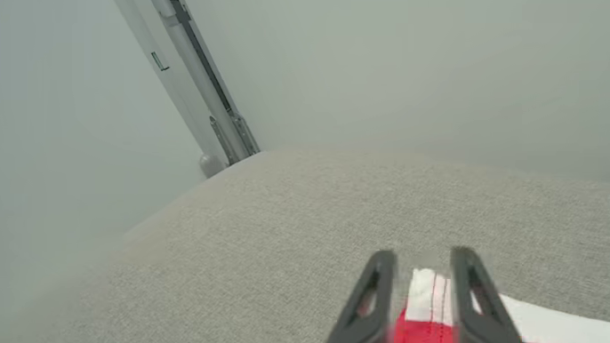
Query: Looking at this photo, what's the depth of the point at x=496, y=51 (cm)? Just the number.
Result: 62.9
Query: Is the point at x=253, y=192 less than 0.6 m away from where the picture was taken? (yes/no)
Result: Yes
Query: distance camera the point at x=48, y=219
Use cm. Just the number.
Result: 88.1
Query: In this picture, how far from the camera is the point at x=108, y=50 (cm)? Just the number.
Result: 90.4
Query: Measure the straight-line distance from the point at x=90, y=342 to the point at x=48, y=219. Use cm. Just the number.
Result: 57.6
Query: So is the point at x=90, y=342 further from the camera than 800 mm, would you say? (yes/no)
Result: No
